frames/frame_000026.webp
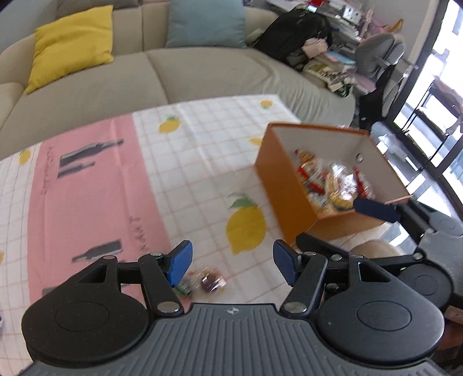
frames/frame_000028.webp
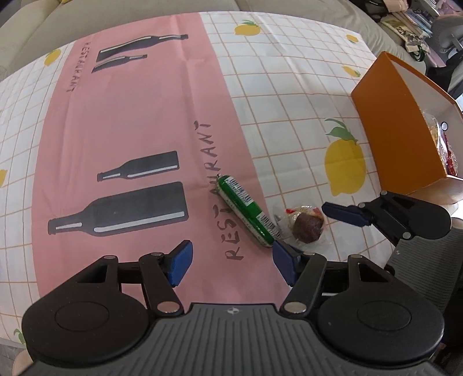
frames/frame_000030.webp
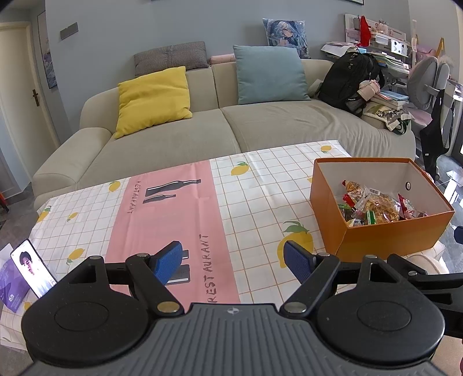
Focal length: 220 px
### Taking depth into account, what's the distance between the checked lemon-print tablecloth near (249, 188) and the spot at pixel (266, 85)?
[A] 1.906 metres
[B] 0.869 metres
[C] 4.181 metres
B

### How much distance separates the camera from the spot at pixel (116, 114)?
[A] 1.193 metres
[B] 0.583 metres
A

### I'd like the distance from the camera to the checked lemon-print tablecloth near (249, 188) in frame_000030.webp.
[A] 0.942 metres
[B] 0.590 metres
B

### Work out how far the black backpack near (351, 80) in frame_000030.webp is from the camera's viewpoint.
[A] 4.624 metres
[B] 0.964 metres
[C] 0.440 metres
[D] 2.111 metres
B

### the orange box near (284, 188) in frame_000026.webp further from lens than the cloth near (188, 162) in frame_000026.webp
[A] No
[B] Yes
A

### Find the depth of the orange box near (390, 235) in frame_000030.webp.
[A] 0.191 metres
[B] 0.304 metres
B

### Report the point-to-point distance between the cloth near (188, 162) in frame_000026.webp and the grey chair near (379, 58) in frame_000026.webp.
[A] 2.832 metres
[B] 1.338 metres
B

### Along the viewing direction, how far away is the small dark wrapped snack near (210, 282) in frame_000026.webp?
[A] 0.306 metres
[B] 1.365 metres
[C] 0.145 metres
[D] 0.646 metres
A

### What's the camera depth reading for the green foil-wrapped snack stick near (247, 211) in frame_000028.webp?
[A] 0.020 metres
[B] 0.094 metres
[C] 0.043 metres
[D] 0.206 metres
D

